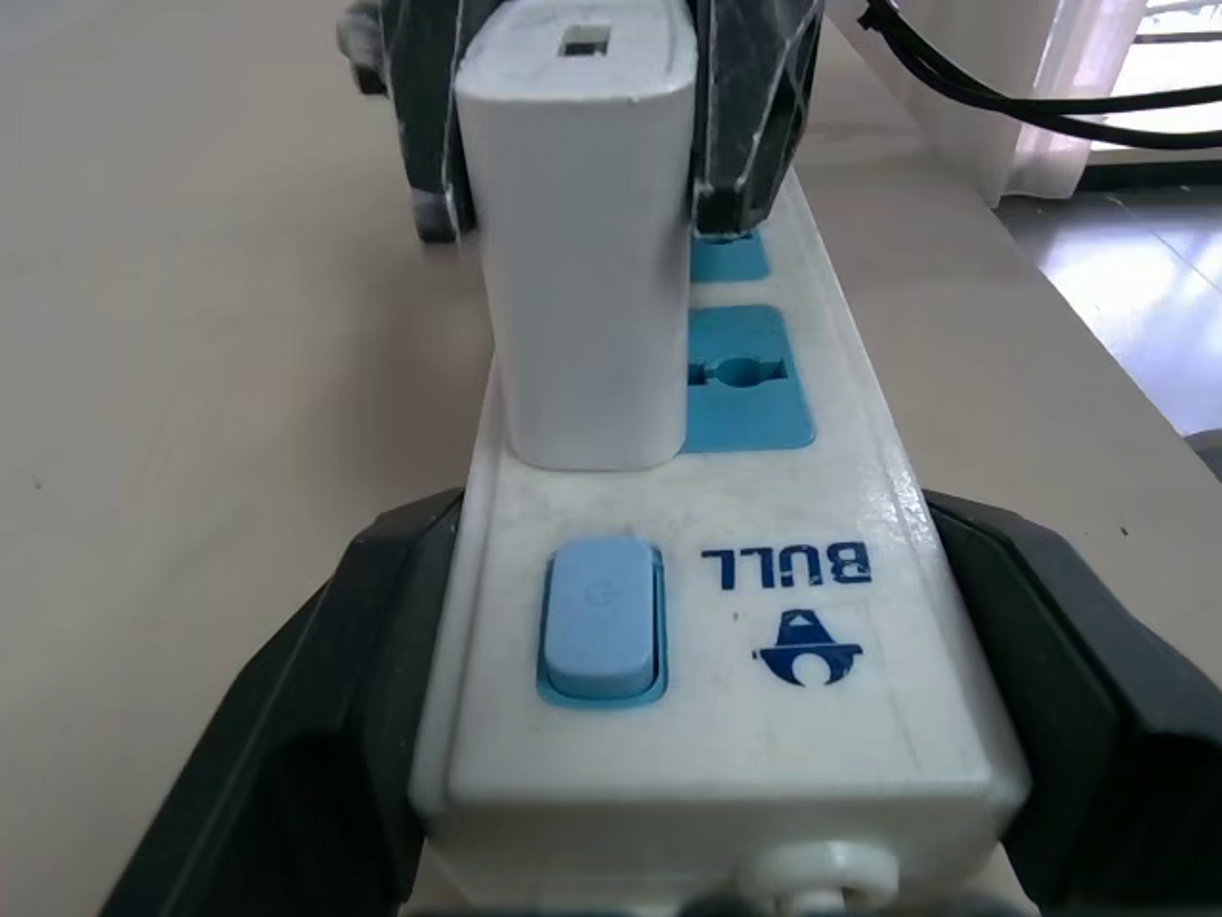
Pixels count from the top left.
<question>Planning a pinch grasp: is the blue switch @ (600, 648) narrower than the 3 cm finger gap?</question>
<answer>Yes.</answer>
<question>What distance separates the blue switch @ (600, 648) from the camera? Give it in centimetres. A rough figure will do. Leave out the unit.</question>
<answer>7</answer>
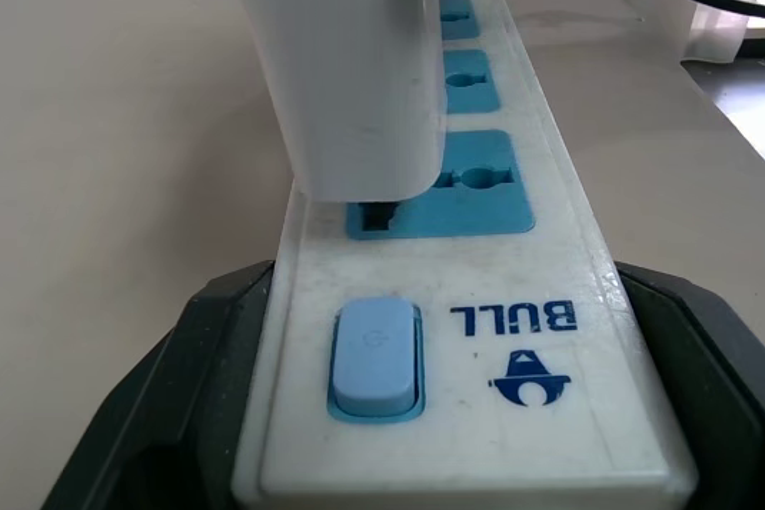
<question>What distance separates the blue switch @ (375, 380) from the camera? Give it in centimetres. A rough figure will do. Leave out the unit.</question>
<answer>7</answer>
